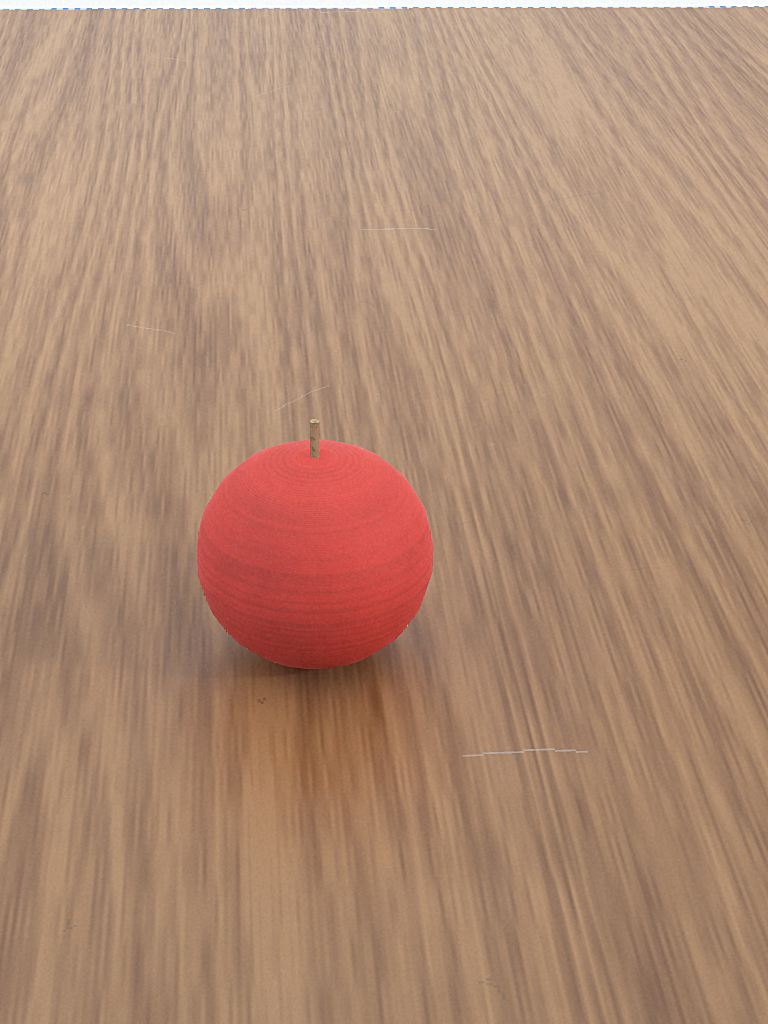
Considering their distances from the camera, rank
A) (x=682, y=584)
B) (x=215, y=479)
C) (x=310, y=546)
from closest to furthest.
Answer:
(x=310, y=546) < (x=682, y=584) < (x=215, y=479)

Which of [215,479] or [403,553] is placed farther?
[215,479]

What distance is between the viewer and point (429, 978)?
1.292 ft

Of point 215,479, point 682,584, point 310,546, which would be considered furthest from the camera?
point 215,479

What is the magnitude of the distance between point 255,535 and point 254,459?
2.8 centimetres

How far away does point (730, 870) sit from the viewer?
0.426m

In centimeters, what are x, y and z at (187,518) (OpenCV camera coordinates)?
(-6.0, 0.2, 56.8)

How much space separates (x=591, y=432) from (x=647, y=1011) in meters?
0.272

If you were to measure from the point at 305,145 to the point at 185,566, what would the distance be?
1.312ft

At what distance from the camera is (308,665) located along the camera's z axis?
0.482m

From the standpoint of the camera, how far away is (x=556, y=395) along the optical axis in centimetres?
64.9

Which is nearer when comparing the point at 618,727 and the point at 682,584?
the point at 618,727

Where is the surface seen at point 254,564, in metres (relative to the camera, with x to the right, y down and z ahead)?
(-0.032, 0.013, 0.465)

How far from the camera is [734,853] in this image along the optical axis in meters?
0.432

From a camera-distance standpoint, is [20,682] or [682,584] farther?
[682,584]

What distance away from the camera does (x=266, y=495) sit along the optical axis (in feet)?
1.538

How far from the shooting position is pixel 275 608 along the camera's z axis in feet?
1.528

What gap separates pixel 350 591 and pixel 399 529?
0.021 m

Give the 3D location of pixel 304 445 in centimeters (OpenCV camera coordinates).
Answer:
(-2.1, -1.7, 48.6)

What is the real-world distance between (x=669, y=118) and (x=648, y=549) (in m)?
0.444

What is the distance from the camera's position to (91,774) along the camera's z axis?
17.88 inches

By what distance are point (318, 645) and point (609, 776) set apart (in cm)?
8.0

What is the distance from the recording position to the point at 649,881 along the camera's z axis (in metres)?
0.422
